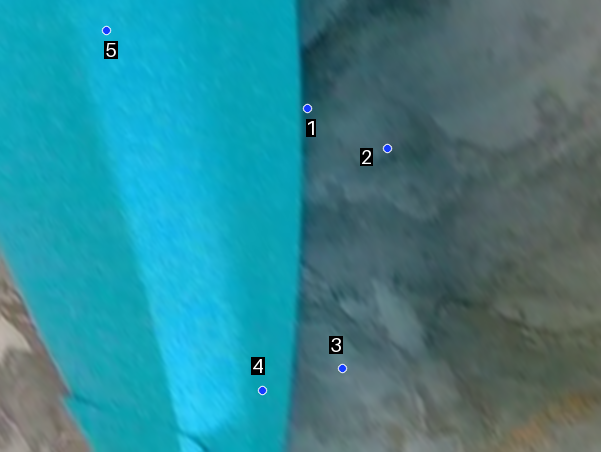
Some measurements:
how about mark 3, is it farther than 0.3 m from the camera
No.
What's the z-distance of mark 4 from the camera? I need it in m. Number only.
0.121
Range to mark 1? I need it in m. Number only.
0.095
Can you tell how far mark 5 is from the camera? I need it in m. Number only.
0.104
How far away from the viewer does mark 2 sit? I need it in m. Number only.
0.091
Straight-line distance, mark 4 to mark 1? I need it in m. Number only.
0.044
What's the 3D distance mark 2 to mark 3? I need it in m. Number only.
0.035
